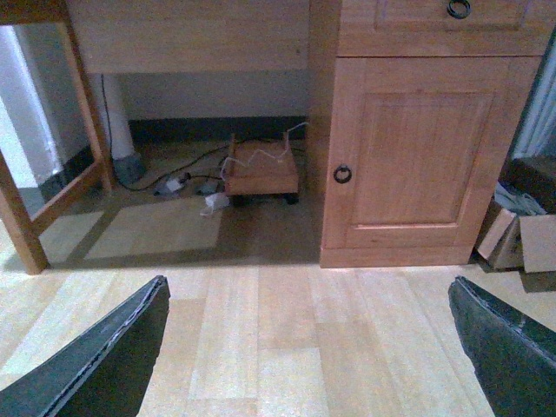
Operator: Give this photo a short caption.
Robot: Wooden desk on a pale floor
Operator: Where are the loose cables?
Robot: On the floor under the desk
Operator: Tell me how far into the scene the spot at pixel [376, 109] sits, measured from the camera. Roughly is fine.
Robot: approximately 28 inches
Operator: I need to know: is the cabinet door at [417, 148] over 41 inches from the camera?
Robot: no
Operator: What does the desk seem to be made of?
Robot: It seems to be made of wood.
Operator: What's nearer the camera in this picture, the spot at pixel [460, 37] or the spot at pixel [201, 248]?
Robot: the spot at pixel [460, 37]
